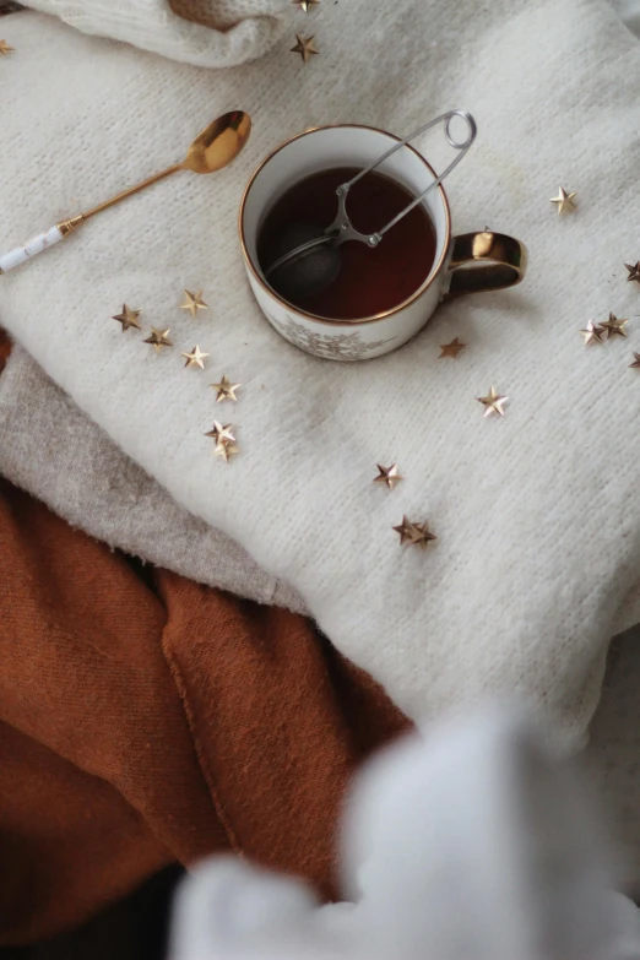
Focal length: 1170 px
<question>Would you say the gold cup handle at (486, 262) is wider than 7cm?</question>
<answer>no</answer>
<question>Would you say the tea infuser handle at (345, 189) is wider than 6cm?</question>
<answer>no</answer>
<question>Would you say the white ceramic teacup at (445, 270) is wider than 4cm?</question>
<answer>yes</answer>
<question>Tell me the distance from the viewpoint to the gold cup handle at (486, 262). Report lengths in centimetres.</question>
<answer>46.8cm</answer>
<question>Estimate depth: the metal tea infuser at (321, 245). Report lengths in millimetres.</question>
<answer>486mm</answer>
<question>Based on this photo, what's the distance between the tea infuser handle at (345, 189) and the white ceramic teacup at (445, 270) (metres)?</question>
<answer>0.053m</answer>
